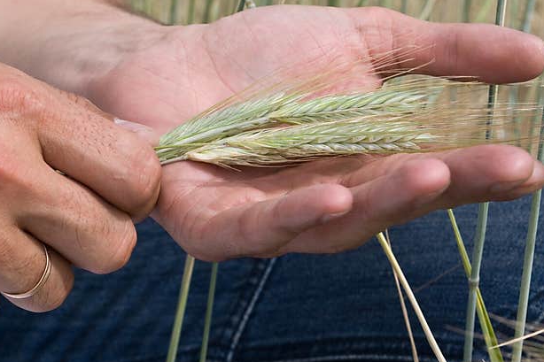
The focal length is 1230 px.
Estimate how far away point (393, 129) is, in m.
0.384
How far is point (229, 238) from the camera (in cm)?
38.2
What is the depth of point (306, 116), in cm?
41.4
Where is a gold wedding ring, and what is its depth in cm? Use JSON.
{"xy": [39, 282], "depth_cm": 39.1}
